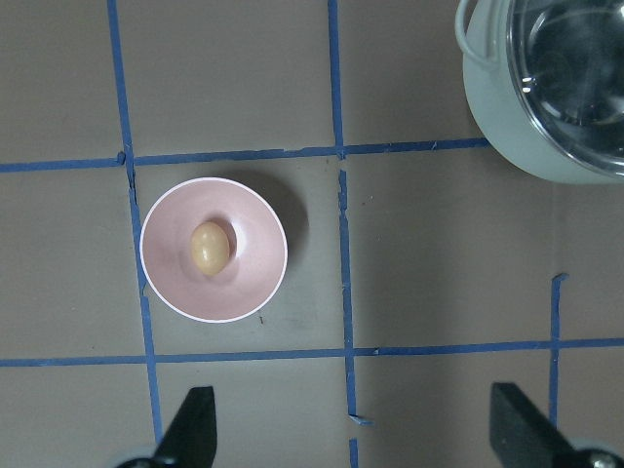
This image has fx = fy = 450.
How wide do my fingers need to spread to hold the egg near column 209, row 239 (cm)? 4.1 cm.
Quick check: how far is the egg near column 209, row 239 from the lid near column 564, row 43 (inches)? 15.8 in.
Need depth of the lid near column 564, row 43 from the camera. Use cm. 43.2 cm.
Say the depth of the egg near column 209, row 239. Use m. 0.481 m.
